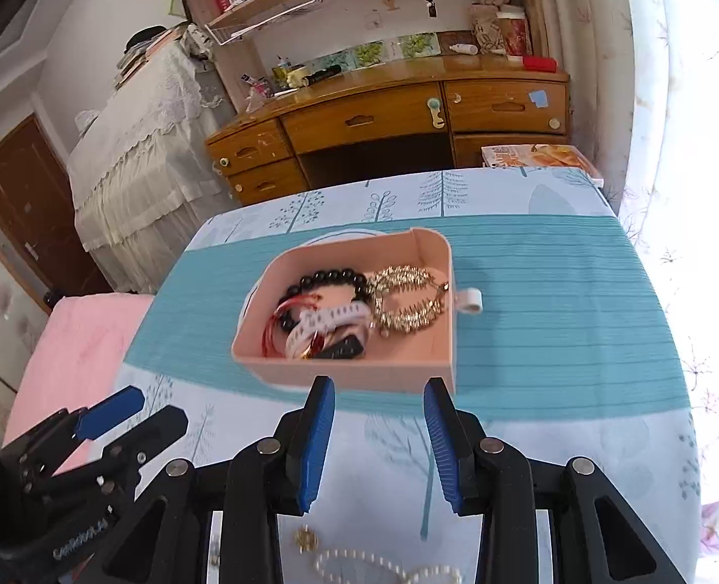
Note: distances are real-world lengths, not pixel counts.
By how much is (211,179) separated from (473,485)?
148.9cm

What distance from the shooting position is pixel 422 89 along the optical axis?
0.764 m

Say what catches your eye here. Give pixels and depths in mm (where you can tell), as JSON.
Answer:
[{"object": "gold charm", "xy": [306, 539], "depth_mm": 168}, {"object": "gold leafy necklace", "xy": [406, 298]}, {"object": "pearl necklace", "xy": [395, 577]}]

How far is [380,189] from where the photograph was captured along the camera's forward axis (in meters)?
0.447

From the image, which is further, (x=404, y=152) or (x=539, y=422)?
(x=404, y=152)

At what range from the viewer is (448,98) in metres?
0.761

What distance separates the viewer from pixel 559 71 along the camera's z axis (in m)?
0.582

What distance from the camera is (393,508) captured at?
170mm

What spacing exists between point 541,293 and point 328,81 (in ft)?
4.049

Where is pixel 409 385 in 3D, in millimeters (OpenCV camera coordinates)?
(35, 66, 214)

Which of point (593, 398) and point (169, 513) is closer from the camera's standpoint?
point (169, 513)

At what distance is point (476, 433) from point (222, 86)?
1577mm

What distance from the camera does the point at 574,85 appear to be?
1.916 ft

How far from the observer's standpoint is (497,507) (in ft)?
0.169

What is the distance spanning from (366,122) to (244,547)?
103.7cm

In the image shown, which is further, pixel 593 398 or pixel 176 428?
pixel 593 398

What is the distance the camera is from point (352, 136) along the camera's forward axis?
945 mm

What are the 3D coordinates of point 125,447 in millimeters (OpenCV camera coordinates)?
(-113, 70, 103)
